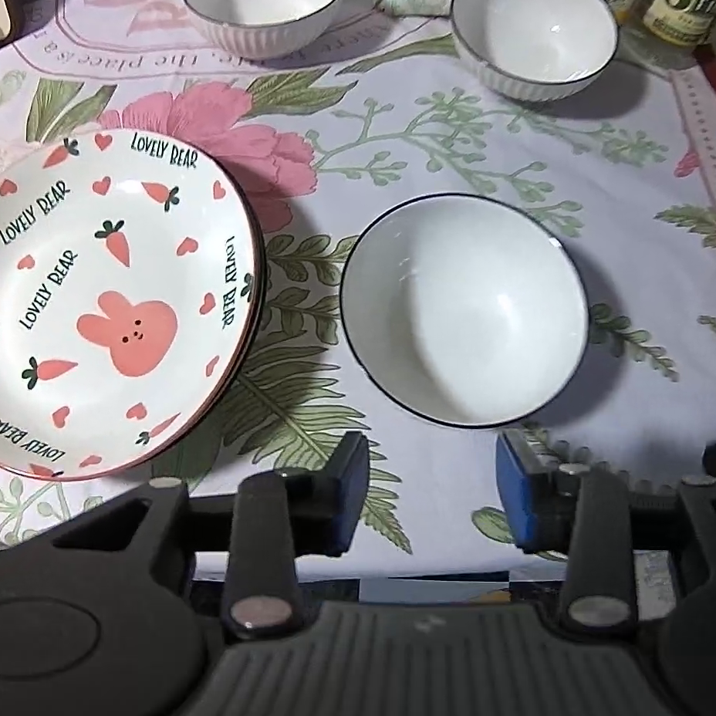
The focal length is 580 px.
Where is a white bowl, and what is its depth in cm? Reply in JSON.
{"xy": [462, 303], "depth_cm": 32.1}
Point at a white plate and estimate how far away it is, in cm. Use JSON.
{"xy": [94, 303], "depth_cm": 27.2}
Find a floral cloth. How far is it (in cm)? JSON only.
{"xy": [364, 122], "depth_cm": 37.5}
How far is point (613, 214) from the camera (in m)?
0.376
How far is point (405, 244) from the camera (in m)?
0.308
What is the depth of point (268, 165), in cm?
34.9
